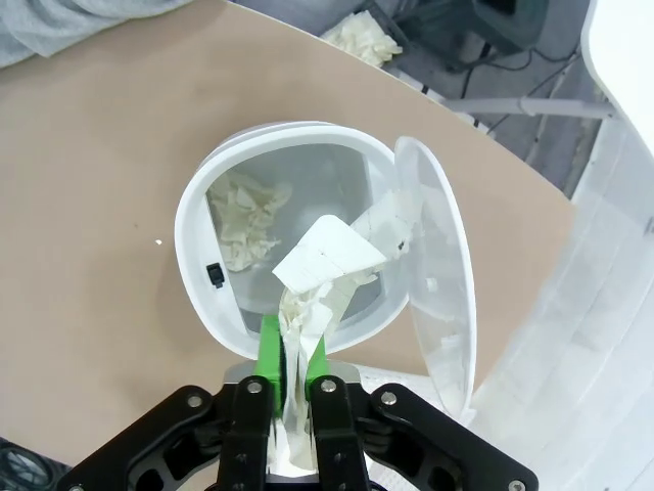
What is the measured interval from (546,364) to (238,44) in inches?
62.32

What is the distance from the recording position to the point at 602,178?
4.300 ft

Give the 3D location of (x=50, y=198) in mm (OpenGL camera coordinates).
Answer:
(-246, 49, -264)

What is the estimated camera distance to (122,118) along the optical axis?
25.8cm

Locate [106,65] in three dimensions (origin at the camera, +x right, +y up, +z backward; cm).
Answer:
(-18.0, 15.3, -23.8)

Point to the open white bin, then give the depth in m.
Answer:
(193, 204), 0.172 m

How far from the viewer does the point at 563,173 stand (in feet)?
4.711

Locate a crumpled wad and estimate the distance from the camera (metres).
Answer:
(363, 39), 0.994 metres

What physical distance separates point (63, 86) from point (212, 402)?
0.296m

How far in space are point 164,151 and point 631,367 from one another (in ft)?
4.972

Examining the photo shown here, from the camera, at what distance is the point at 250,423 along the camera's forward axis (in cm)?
8.7

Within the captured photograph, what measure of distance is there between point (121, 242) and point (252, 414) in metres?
0.267

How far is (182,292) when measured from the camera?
12.81 inches

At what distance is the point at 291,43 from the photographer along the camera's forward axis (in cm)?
27.0

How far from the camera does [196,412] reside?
9.2 cm

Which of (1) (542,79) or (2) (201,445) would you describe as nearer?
(2) (201,445)

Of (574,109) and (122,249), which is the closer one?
(122,249)

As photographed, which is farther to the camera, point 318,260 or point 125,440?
point 318,260

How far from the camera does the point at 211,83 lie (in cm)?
26.7
